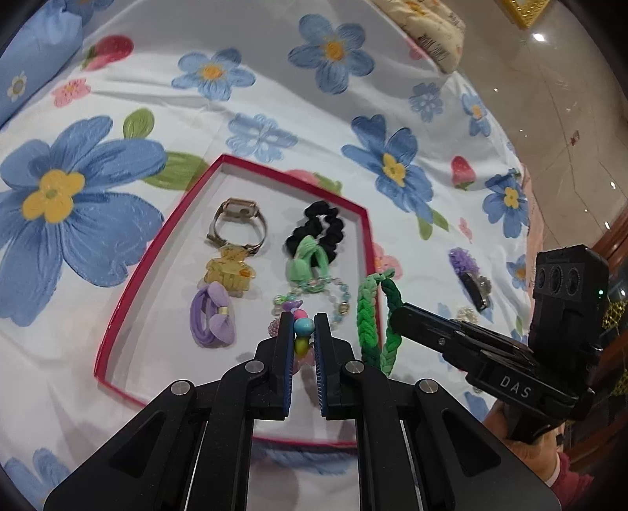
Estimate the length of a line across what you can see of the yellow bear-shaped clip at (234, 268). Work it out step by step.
Actual size ≈ 3.9 cm
Edge pixels: (211, 259), (254, 277)
Size in pixels = √((254 - 211)² + (277 - 259)²) = 47 px
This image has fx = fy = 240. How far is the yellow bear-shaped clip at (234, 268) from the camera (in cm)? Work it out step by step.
Distance = focal length × actual size / size in pixels = 240 × 3.9 / 47 = 19.9 cm
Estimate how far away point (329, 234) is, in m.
0.277
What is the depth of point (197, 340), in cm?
16.5
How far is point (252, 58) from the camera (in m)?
0.320
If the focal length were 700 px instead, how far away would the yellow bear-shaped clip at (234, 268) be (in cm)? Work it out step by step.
Distance = focal length × actual size / size in pixels = 700 × 3.9 / 47 = 58.1 cm
